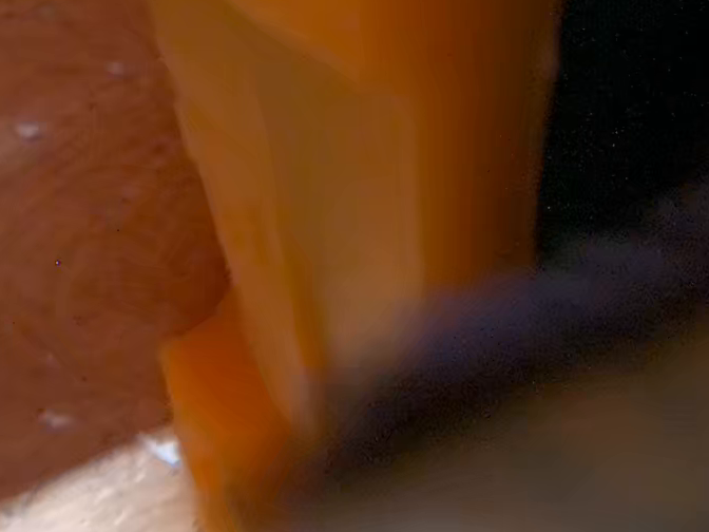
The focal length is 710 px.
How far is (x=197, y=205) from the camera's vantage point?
0.356ft

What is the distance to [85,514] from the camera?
11.7 centimetres

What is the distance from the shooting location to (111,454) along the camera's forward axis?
11.6cm

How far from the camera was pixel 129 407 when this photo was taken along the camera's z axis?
115 mm

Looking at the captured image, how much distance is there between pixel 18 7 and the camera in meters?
0.09

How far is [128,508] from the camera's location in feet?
0.40

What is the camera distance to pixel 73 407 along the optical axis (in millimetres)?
110
